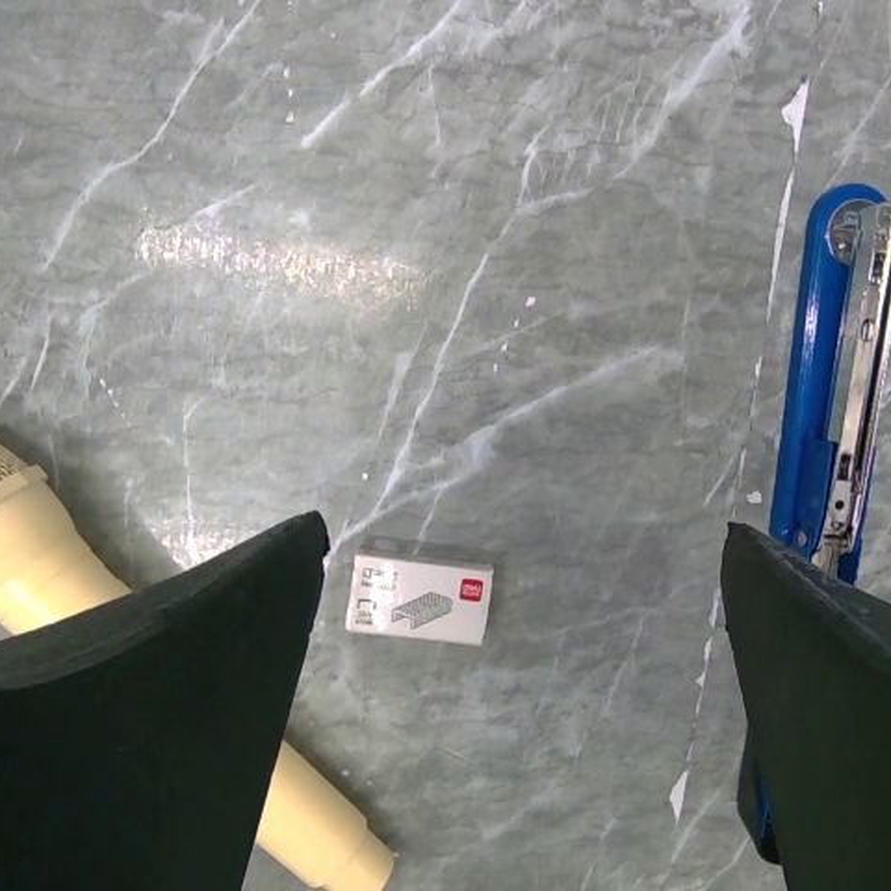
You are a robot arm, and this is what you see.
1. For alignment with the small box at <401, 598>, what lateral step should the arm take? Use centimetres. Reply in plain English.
In the left-right direction, the small box at <401, 598> is displaced from the claw by 5.2 centimetres to the left.
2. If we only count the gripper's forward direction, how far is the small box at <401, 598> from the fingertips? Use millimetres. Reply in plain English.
In the pointing direction, the distance still to close between the jaws and the small box at <401, 598> is 52 millimetres.
